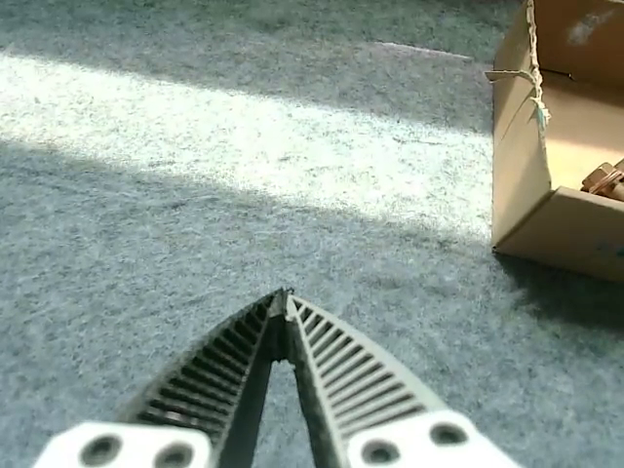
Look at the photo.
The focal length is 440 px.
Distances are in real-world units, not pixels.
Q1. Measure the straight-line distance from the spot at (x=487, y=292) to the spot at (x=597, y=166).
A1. 0.115 meters.

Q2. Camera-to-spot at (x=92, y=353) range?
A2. 0.171 meters.

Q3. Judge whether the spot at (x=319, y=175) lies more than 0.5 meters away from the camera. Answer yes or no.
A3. No.

